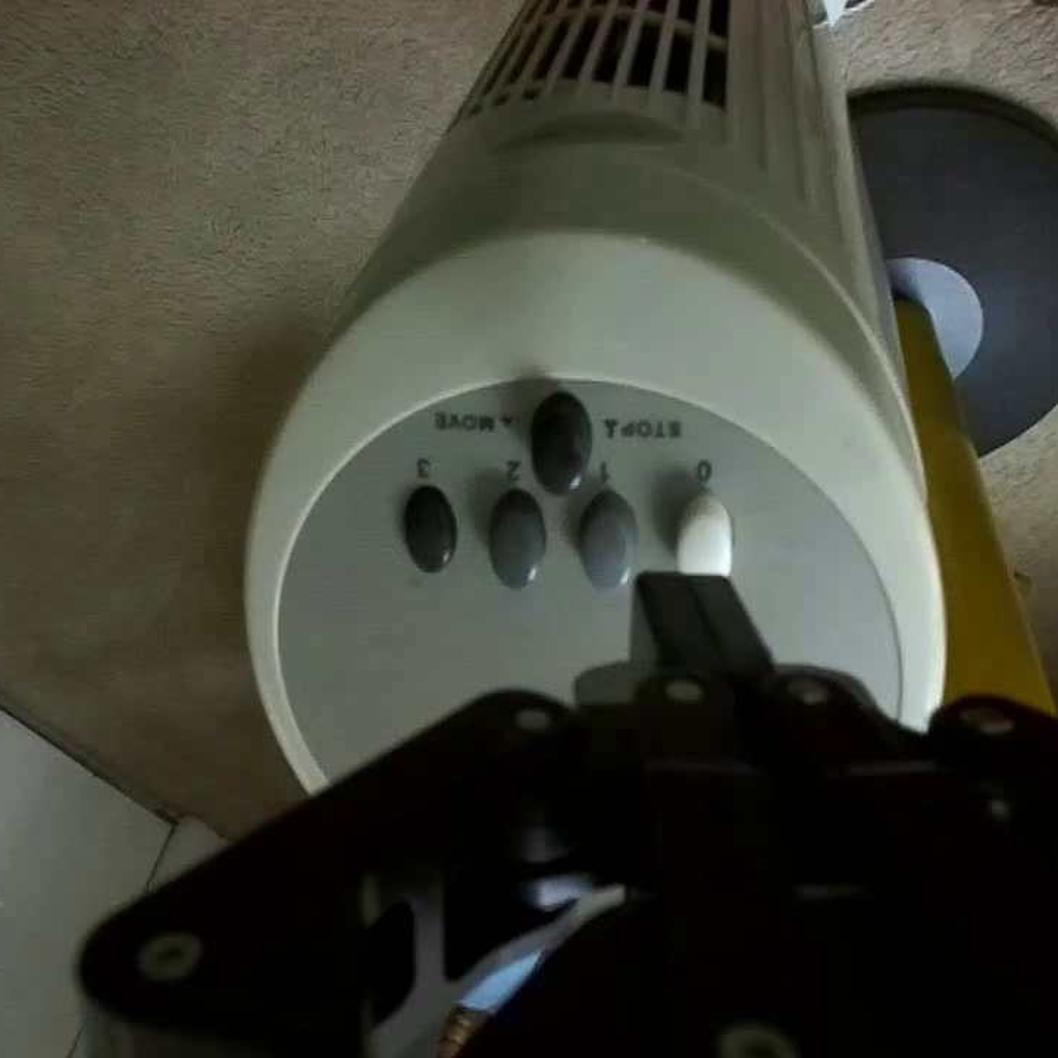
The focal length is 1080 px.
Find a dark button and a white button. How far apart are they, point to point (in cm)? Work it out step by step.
Dark button: at (563, 423), depth ≈ 19.3 cm
White button: at (706, 534), depth ≈ 19.5 cm
Gap across the image ≈ 3.3 cm
Depth gap = 19.5 - 19.3 = 0.2 cm
Straight-line distance = sqrt(gap across the image^2 + depth gap^2) = sqrt(3.3^2 + 0.2^2) = 3.3 cm
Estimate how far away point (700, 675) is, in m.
0.131
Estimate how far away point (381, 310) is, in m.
0.199
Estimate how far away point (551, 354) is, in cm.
19.2
